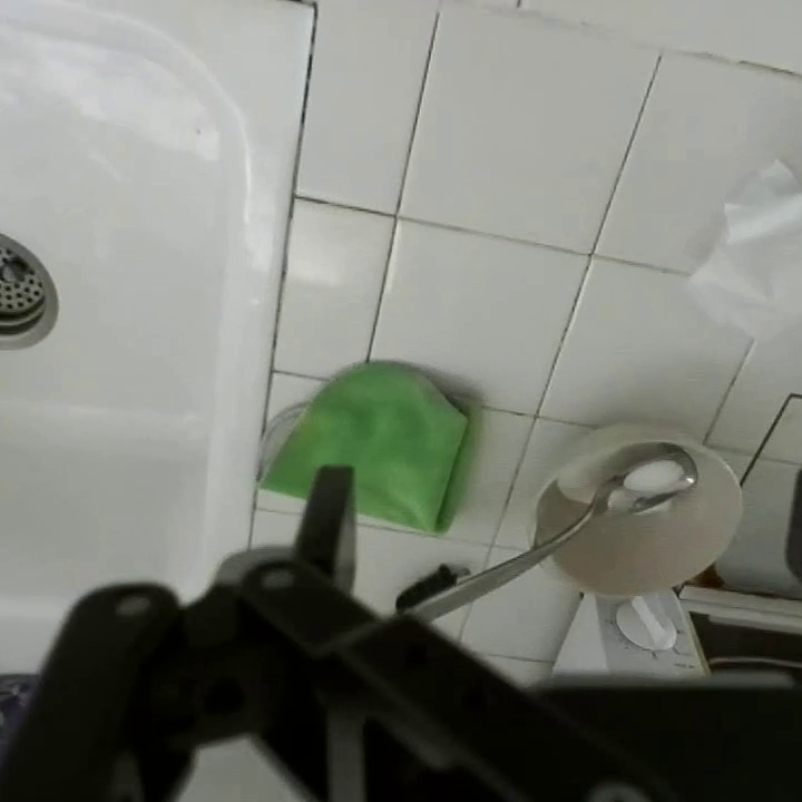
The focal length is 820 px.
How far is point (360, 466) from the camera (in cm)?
51.4
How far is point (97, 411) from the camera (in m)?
0.735
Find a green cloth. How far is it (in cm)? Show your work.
Location: (381, 424)
Endpoints: (300, 418), (471, 463)
Size in pixels = sqrt((471 - 300)^2 + (463 - 418)^2) = 177 px
Actual size ≈ 11.0 cm
Distance from the camera = focal length * actual size / size in pixels = 820 * 11.0 / 177 = 51.0 cm
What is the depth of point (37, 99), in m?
0.590
